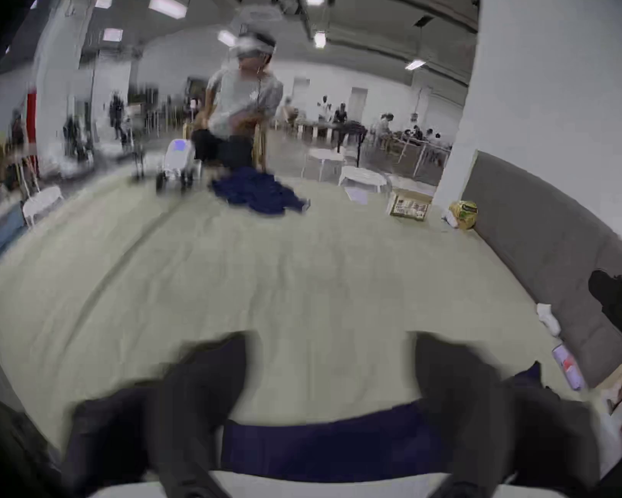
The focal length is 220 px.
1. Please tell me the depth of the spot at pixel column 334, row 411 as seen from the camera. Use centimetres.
Approx. 24.3cm.
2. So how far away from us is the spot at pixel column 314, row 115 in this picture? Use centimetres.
Approx. 700.9cm.
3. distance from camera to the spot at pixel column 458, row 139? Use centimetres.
Approx. 116.0cm.
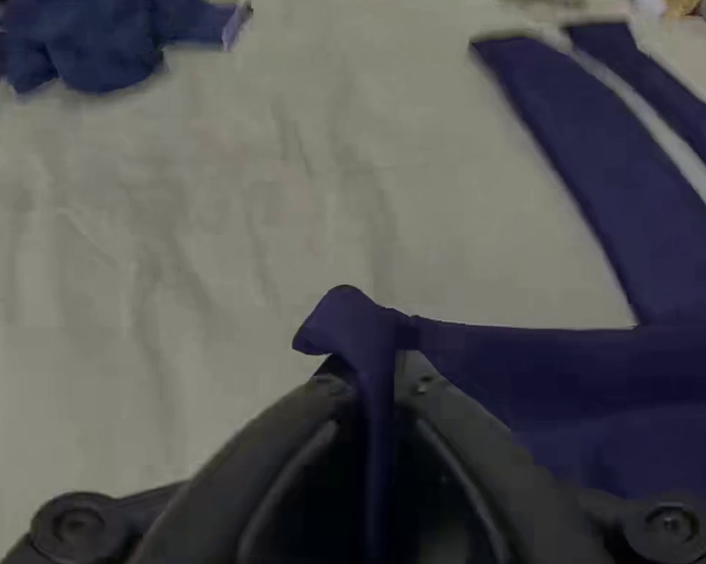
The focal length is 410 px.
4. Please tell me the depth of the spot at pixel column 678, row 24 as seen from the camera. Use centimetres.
Approx. 46.1cm.
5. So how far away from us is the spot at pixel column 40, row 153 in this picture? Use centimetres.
Approx. 27.8cm.
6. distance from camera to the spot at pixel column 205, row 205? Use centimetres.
Approx. 25.7cm.
